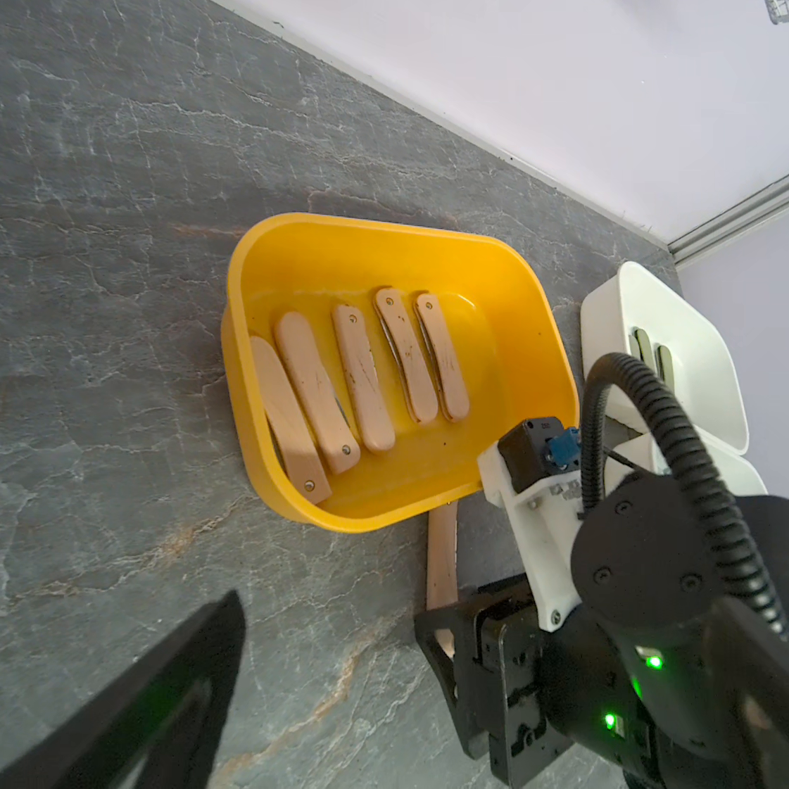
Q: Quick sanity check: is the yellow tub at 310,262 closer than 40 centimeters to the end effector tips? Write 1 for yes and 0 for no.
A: 1
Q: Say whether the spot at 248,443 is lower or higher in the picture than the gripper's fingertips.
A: higher
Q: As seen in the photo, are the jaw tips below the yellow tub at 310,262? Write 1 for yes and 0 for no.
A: 1
